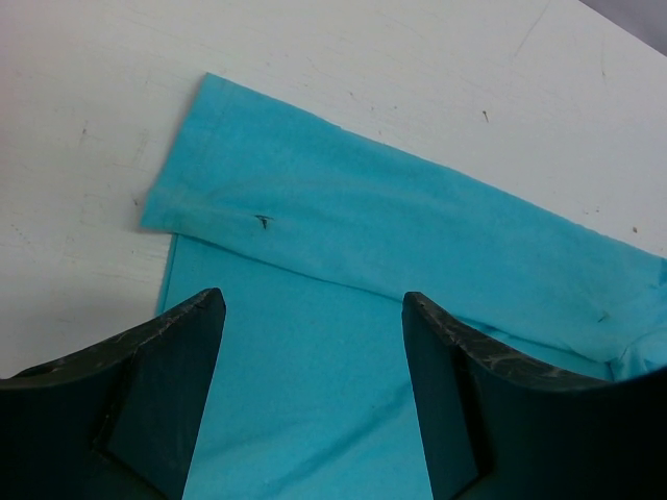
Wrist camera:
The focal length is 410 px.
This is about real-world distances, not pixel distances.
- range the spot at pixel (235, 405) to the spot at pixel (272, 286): 7.6cm
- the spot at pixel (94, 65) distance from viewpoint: 23.9cm
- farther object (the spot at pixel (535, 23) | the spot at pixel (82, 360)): the spot at pixel (535, 23)
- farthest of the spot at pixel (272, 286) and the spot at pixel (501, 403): the spot at pixel (272, 286)
